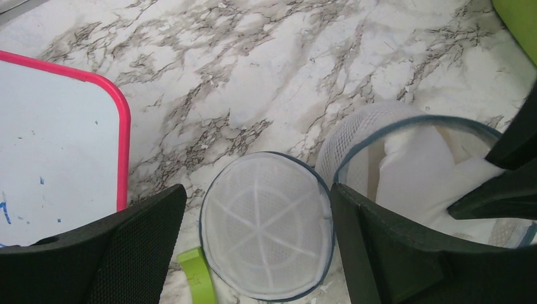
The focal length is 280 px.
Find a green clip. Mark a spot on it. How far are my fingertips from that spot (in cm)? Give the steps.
Where the fingertips would meet: at (257, 189), depth ≈ 14.9 cm
Green clip: at (190, 259), depth ≈ 30.5 cm
Forward = object depth − fingertip depth = 30.5 − 14.9 = 15.6 cm
Right of the fingertips ≈ -8.2 cm
Down from the fingertips ≈ 9.7 cm
Straight-line distance = √(forward² + right² + down²) = √(15.6² + (-8.2)² + 9.7²) = 20.1 cm
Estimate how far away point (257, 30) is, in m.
0.379
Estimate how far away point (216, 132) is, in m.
0.350
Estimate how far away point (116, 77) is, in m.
0.362
